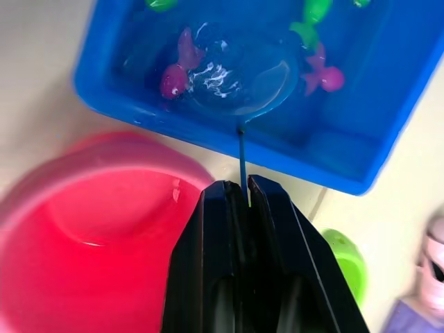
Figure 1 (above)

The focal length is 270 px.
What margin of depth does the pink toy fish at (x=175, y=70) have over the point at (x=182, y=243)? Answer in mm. 91
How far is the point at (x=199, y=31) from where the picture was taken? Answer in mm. 161
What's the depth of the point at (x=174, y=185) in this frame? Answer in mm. 198
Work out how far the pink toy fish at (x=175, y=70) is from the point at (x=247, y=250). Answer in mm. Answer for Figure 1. 122
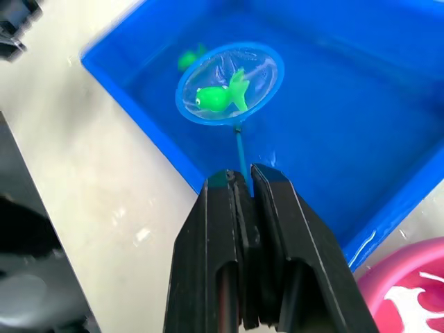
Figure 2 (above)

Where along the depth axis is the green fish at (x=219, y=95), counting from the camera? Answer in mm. 193
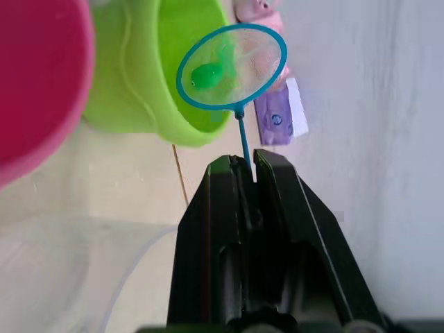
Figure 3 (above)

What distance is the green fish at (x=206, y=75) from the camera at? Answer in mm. 175
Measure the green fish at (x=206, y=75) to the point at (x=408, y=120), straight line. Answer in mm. 622
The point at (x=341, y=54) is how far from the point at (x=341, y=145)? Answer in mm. 224
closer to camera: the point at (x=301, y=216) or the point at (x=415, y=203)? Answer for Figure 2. point at (x=301, y=216)
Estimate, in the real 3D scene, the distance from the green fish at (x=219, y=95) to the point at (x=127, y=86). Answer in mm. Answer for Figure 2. 167
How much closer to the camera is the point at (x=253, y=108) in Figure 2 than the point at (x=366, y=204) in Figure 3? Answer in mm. 568
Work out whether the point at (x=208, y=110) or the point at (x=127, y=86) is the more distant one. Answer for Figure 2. point at (x=127, y=86)
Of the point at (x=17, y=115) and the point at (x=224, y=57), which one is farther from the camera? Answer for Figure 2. point at (x=17, y=115)
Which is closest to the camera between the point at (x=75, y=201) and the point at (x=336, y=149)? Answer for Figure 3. point at (x=75, y=201)
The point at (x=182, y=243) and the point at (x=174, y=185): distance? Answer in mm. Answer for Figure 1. 136
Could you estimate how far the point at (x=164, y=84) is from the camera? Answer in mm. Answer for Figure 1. 155
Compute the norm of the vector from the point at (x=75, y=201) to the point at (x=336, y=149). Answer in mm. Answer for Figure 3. 664
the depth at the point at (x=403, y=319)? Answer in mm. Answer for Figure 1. 417
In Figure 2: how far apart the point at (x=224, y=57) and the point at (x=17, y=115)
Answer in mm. 400
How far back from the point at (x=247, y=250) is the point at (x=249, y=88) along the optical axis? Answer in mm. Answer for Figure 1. 113
